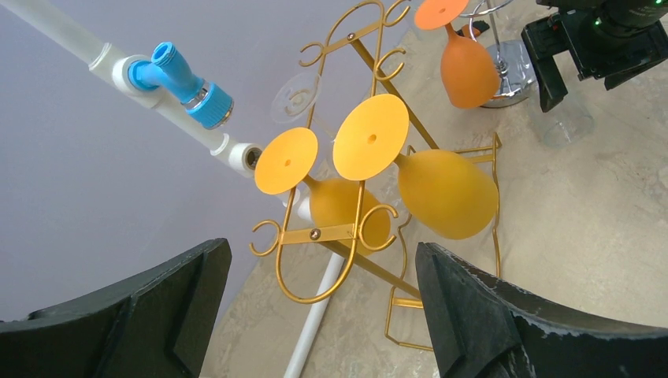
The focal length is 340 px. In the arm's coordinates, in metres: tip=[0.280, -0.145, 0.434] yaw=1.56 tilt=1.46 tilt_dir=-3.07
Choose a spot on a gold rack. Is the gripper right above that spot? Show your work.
Gold rack: pixel (328, 236)
Going straight down, the gripper lands at: (508, 360)
Gap right in the image ≈ -0.057 m
Gap up in the image ≈ 0.056 m
Image right, in the arm's axes = (cos(yaw), sin(yaw)) = (cos(1.56), sin(1.56)) = (0.011, 1.000)
Image up, in the arm's axes = (-sin(yaw), cos(yaw)) = (-1.000, 0.011)
Move = gap right × image right + gap up × image up = -0.057 × (0.011, 1.000) + 0.056 × (-1.000, 0.011) = (-0.057, -0.056) m
Target = tip + move = (0.280, -0.145) + (-0.057, -0.056) = (0.223, -0.201) m
Length of the move = √((-0.057)² + (-0.056)²) = 0.080 m
Lined up (within 0.02 m)? 0.080 ≥ 0.02, so no
